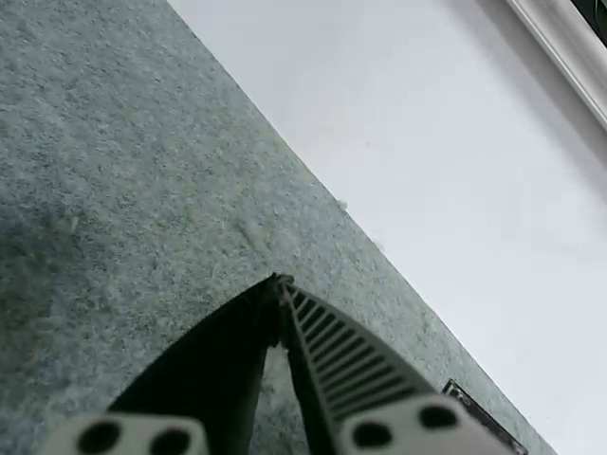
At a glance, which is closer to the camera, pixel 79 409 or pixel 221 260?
pixel 79 409

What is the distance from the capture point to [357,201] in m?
0.47

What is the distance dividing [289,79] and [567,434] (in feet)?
1.70

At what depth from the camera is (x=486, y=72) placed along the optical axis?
0.39 m

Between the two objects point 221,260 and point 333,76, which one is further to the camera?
point 333,76

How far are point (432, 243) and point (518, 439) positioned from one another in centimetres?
23.1

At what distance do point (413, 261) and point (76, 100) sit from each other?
14.06 inches

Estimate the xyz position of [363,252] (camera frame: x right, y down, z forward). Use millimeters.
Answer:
(64, 25, 448)

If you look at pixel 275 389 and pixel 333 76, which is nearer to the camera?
pixel 275 389

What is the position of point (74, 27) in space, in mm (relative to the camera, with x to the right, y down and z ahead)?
(-168, -147, 314)

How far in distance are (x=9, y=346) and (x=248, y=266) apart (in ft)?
0.50

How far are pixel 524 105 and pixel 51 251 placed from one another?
0.39m

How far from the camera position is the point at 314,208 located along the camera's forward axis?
0.43 meters

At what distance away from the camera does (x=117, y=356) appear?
19.7 centimetres

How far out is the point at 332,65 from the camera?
428mm

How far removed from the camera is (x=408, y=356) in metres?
0.39

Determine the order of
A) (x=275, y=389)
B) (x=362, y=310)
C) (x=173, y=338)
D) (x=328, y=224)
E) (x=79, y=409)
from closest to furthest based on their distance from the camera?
1. (x=79, y=409)
2. (x=173, y=338)
3. (x=275, y=389)
4. (x=362, y=310)
5. (x=328, y=224)

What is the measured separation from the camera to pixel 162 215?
270mm

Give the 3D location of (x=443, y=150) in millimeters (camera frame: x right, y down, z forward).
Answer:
(139, -78, 424)

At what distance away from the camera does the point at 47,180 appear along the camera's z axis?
0.738 feet

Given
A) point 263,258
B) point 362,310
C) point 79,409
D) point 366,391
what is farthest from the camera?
point 362,310

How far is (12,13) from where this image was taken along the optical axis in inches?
10.86

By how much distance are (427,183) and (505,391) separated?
0.880 feet
